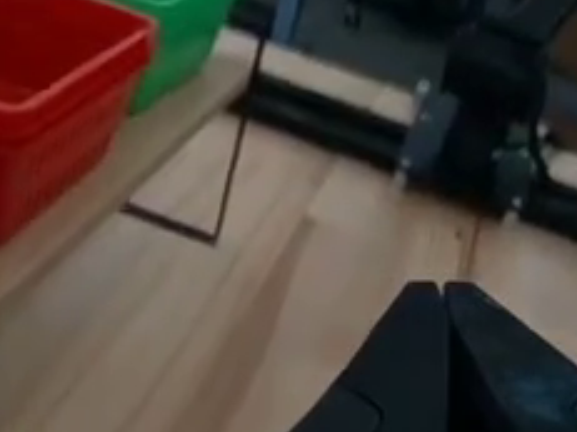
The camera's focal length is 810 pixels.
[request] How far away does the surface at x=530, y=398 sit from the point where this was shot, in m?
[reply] 0.072
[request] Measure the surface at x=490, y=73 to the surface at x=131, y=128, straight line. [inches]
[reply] 14.3
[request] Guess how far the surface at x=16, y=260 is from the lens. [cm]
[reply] 33.3
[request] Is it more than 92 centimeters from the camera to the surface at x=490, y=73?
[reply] no
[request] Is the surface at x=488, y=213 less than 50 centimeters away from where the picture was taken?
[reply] no
